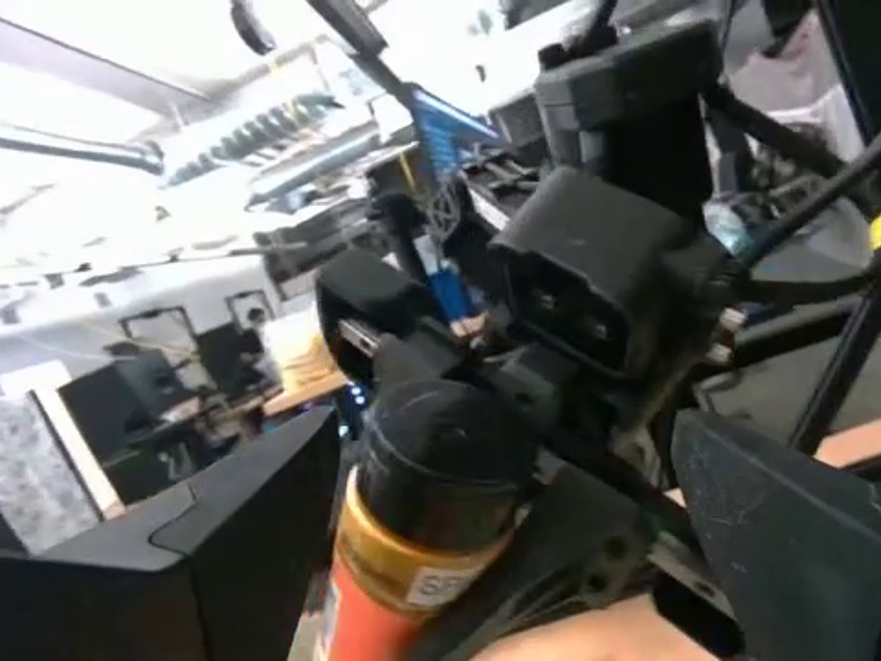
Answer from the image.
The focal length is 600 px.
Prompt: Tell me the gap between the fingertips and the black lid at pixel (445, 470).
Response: Looks like 3.1 centimetres.

